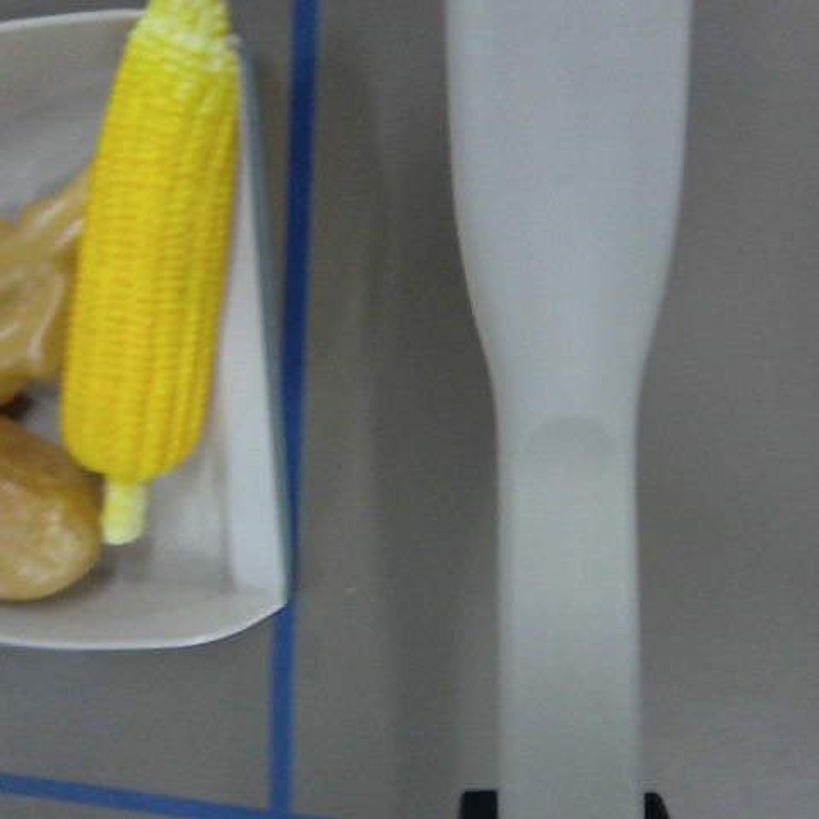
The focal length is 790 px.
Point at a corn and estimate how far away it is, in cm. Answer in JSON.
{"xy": [156, 235], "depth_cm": 27.3}
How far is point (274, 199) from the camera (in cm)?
30.7
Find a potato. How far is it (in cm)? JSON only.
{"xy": [23, 534], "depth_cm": 29.7}
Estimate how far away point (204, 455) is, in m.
0.327
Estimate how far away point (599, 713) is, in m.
0.128
